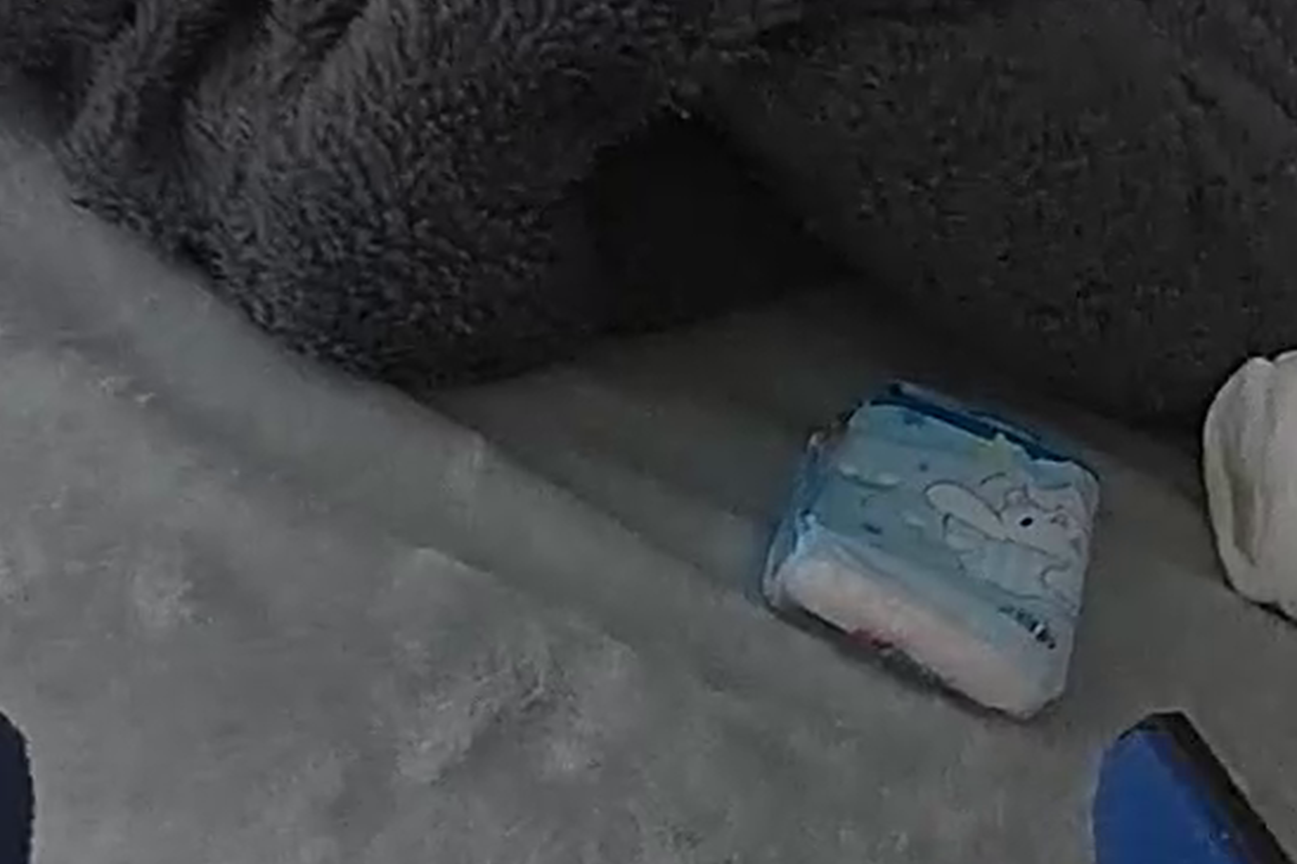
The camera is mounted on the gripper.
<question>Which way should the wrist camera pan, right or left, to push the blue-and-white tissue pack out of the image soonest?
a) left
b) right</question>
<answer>a) left</answer>
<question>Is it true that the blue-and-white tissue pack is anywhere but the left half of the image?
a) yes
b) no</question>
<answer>a) yes</answer>
